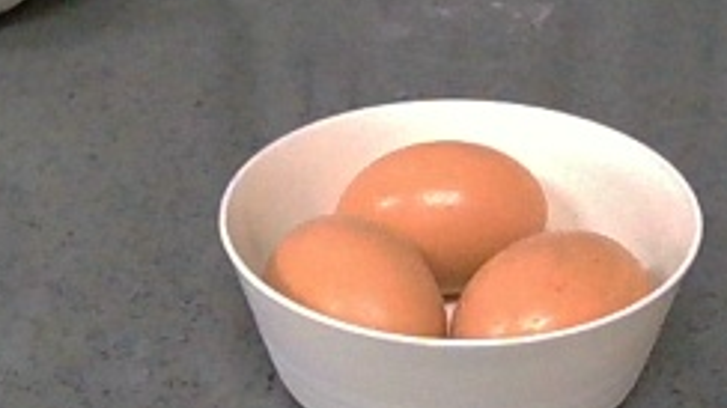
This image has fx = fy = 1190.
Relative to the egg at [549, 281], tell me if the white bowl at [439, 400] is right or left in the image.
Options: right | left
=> left
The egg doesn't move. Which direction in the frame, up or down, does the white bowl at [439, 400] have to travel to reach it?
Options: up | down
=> up
